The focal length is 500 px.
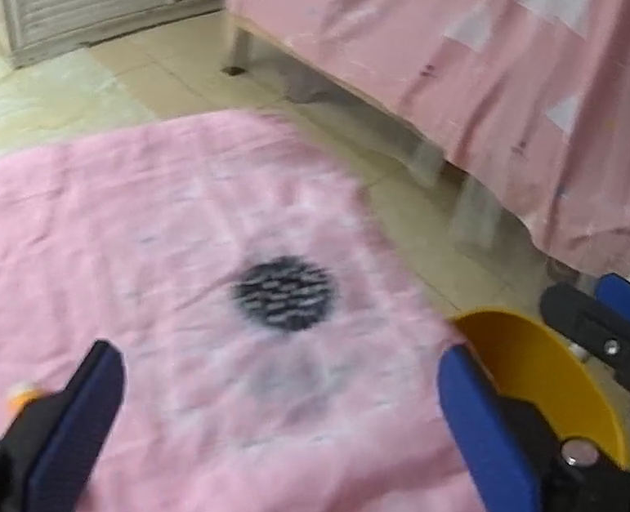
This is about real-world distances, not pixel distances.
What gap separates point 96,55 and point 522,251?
1717 millimetres

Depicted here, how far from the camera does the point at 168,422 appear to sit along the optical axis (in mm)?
210

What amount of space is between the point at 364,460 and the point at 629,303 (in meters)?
0.159

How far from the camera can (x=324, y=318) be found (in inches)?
10.31

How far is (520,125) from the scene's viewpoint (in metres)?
1.110

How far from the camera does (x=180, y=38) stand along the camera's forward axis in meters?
1.953

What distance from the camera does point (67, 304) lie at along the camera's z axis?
0.778 ft

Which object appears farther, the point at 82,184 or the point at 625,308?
the point at 82,184

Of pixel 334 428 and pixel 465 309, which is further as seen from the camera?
pixel 465 309

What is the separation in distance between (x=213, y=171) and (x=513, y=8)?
1.050 meters

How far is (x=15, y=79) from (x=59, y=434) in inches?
79.42

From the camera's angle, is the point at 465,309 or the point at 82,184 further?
the point at 465,309

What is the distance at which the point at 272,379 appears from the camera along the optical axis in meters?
0.233

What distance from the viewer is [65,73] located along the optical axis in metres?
1.677

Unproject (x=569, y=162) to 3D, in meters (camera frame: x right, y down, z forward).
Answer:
(0.594, -0.208, 1.054)

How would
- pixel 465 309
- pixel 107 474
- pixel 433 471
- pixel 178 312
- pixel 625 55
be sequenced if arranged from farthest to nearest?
pixel 465 309
pixel 625 55
pixel 178 312
pixel 433 471
pixel 107 474

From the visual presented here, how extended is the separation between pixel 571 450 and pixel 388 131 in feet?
5.104

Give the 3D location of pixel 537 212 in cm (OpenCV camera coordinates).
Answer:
(54.8, -10.0, 115.4)

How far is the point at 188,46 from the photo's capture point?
1919mm

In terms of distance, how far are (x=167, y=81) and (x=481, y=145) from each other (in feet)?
3.807

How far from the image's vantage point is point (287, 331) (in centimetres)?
25.2

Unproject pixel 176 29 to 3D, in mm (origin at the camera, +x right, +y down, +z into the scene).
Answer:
(-599, -995, 2004)

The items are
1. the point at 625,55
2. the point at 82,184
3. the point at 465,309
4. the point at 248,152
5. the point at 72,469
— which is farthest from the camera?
the point at 465,309
